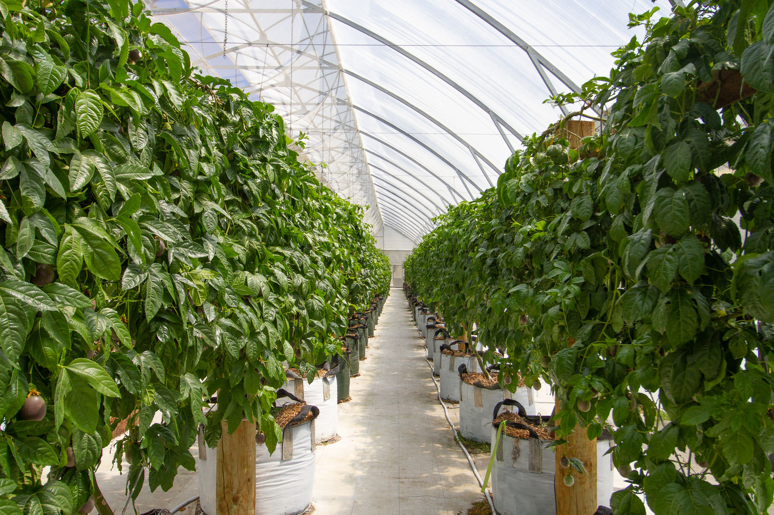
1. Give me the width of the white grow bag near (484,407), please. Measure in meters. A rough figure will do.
0.5 meters
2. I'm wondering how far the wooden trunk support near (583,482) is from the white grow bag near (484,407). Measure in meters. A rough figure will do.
1.3 meters
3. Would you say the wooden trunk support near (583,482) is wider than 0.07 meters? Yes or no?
yes
